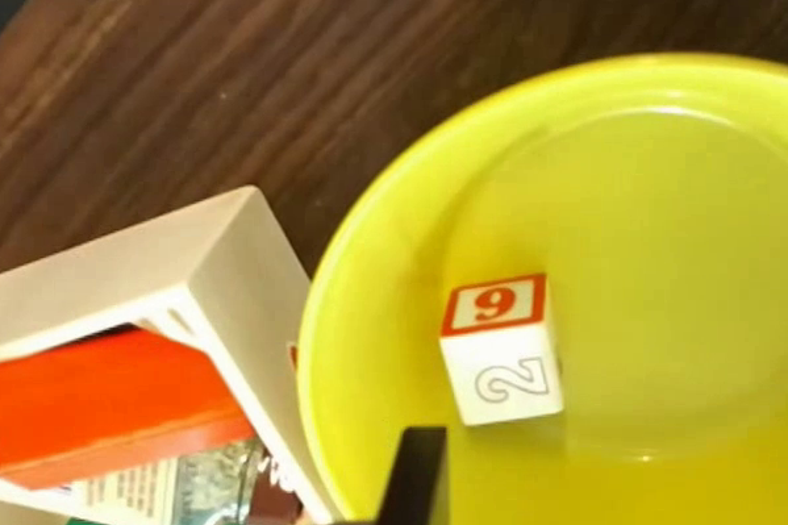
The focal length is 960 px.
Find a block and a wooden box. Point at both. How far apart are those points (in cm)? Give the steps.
Block: pixel (496, 324), depth: about 26.2 cm
Wooden box: pixel (197, 271), depth: about 23.4 cm
Offset in the image plane: about 7.3 cm
Depth offset = 26.2 - 23.4 = 2.8 cm
Total distance = sqrt(offset in the image plane^2 + depth offset^2) = sqrt(7.3^2 + 2.8^2) = 7.8 cm
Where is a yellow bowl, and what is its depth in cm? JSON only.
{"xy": [764, 238], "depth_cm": 27.4}
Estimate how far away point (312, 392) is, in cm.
23.6
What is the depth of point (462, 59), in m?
0.257
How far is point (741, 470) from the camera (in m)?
0.308
